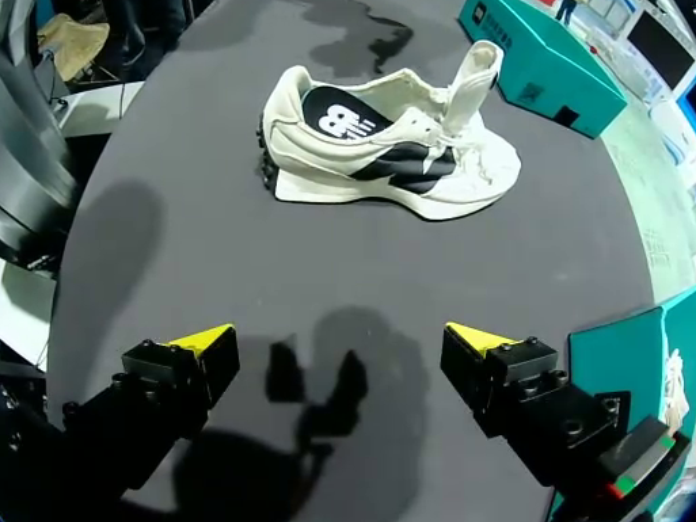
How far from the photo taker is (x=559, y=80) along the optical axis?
325 millimetres

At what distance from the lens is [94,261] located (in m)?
0.22

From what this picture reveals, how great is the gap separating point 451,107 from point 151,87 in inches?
16.65

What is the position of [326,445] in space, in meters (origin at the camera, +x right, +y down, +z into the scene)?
(-0.017, 0.162, 0.213)

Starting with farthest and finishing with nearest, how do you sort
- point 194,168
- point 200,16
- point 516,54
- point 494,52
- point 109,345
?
point 200,16, point 516,54, point 194,168, point 109,345, point 494,52

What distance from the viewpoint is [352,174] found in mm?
239

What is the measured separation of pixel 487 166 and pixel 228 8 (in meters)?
0.61

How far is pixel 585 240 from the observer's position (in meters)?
0.33

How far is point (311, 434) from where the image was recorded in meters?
0.21

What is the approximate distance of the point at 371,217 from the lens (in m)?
0.29

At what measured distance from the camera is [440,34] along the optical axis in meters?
0.46

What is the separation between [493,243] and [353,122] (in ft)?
0.66

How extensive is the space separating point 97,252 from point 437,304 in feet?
1.19

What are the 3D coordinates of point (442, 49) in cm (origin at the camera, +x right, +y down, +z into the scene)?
(19.3, -40.7, 43.0)

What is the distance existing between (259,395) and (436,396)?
15.7cm

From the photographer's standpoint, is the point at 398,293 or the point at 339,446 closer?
the point at 339,446

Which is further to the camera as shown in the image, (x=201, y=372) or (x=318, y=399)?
(x=318, y=399)

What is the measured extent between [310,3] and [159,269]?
0.61m

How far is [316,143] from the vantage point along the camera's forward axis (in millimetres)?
212

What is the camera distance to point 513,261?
0.30m

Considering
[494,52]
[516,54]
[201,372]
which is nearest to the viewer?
[201,372]

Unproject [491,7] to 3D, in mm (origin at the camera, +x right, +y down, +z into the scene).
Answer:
(312, -514, 365)

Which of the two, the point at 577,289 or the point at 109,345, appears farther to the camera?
the point at 577,289
